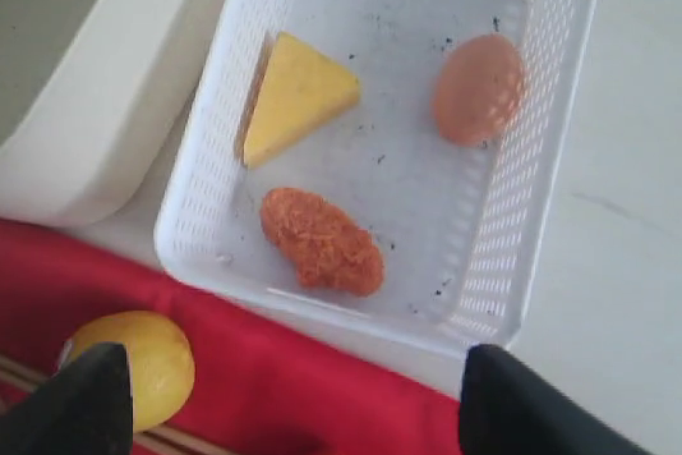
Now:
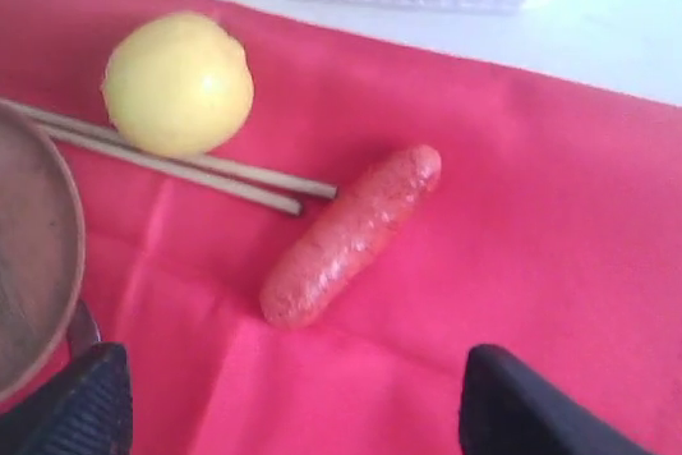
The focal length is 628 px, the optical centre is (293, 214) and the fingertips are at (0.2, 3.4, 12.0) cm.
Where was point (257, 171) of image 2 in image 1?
[193, 440]
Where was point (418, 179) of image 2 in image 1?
out of view
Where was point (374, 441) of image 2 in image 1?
out of view
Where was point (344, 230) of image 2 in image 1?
out of view
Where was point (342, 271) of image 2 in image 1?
out of view
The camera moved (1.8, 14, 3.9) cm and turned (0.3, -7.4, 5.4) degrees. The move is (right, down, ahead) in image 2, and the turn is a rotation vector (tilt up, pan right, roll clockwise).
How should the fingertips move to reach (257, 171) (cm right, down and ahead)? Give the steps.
Same point in image 1: (193, 440)
Lens distortion: small
With the camera's turn undone = (193, 440) rotated by (-0.3, 7.4, -5.4) degrees = (296, 446)
Parallax in y = 446 - 171 = 275 px
Pixels from centre = 446 - 214 = 232 px
Depth = (focal length * move down - pixels from centre * move ahead) / parallax = (628 * 14 - 232 * 3.9) / 275 = (8792 - 904.8) / 275 = 7887.2 / 275 = 28.7 cm
Right of the camera = (x - centre x) * depth / focal length = (257 - 293) * 28.7 / 628 = -1.6 cm
Down from the camera = (y - centre y) * depth / focal length = (171 - 214) * 28.7 / 628 = -2.0 cm
From the fingertips = (right, down, depth) - fingertips = (-1.6, -2.0, 28.7) - (0.2, 3.4, 12.0) = (-1.8, -5.4, 16.7) cm
Between the fingers? no
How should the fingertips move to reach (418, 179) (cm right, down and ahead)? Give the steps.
Same point in image 1: out of view, so can't triangulate
Estimated depth: about 24.9 cm
Right of the camera = (x - centre x) * depth / focal length = (418 - 293) * 24.9 / 628 = 5.0 cm
Down from the camera = (y - centre y) * depth / focal length = (179 - 214) * 24.9 / 628 = -1.4 cm
From the fingertips = (right, down, depth) - fingertips = (5.0, -1.4, 24.9) - (0.2, 3.4, 12.0) = (4.8, -4.8, 12.9) cm
Between the fingers? no
